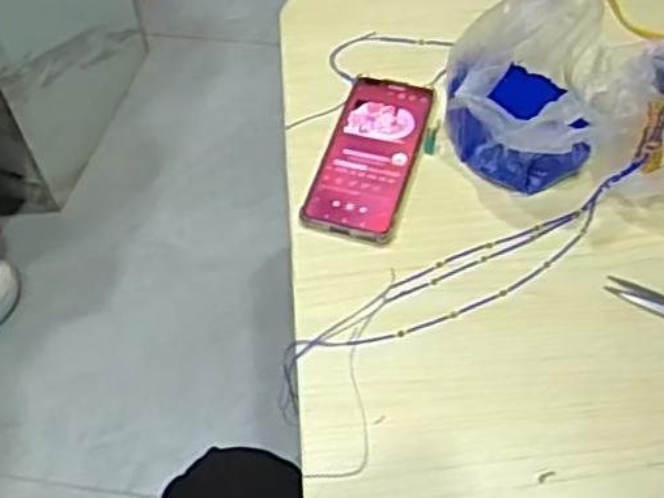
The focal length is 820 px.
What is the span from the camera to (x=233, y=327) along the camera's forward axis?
3.897 ft

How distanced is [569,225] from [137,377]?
711 millimetres

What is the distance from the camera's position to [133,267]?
1.25 metres

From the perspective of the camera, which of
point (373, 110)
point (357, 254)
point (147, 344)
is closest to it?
point (357, 254)

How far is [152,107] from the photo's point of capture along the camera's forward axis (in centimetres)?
141.5

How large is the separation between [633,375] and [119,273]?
2.770 feet

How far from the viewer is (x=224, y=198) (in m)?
1.31

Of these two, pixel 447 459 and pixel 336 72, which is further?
pixel 336 72

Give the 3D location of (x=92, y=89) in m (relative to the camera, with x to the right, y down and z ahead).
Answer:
(-0.378, -0.253, 1.275)

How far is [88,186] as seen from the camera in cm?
132.8

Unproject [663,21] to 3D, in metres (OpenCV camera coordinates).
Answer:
(0.318, -0.219, 0.775)

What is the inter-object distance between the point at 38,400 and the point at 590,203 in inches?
31.79

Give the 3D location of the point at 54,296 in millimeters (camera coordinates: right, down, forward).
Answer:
(-409, 66, 1221)

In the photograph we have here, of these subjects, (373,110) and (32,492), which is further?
(32,492)

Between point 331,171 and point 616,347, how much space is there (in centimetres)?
25.6

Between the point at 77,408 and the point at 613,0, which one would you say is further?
the point at 77,408

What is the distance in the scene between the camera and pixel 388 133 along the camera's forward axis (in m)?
0.70

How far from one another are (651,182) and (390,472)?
0.31m

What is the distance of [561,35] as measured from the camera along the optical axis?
661mm

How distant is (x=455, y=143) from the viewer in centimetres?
70.2

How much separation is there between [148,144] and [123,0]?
9.57 inches

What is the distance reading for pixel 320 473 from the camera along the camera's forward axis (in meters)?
0.56

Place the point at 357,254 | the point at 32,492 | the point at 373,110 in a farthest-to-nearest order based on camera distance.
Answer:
1. the point at 32,492
2. the point at 373,110
3. the point at 357,254
